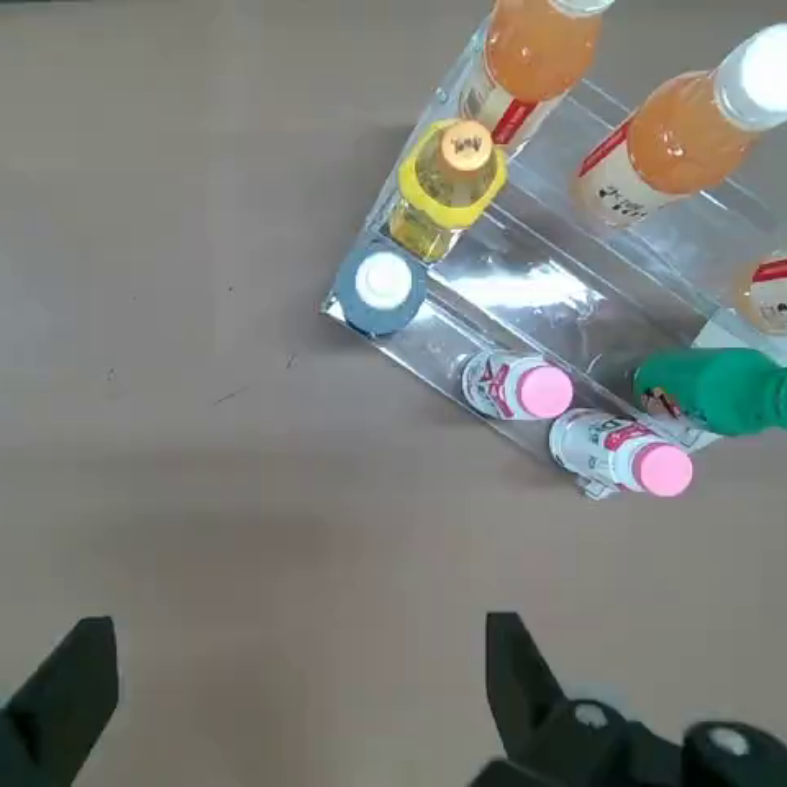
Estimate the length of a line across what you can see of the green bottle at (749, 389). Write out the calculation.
Real size ≈ 5.8 cm
Edges: (748, 434), (750, 350)
Size in pixels = √((750 - 748)² + (434 - 350)²) = 84 px
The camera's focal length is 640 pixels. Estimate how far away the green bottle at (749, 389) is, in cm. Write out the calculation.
Depth = focal length · real size / size in pixels = 640 · 5.8 / 84 = 44.2 cm
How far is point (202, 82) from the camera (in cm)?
65.8
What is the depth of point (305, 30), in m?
0.65
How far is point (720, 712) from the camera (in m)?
0.69
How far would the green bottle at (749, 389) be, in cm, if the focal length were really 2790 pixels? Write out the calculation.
Depth = focal length · real size / size in pixels = 2790 · 5.8 / 84 = 192.6 cm
